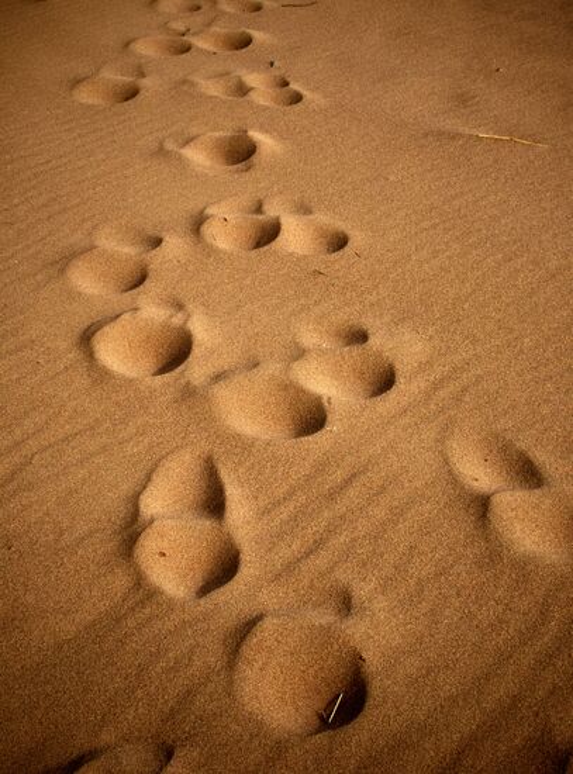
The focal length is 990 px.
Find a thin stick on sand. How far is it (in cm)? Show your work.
Location: (510, 140)
Endpoints: (475, 134), (548, 147)
Size in pixels = sqrt((548 - 475)^2 + (147 - 134)^2) = 74 px
Real size: about 10.0 cm
Distance = focal length * real size / size in pixels = 990 * 10.0 / 74 = 133.8 cm
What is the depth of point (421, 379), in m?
0.989
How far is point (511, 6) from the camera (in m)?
1.740
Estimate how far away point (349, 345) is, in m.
1.013
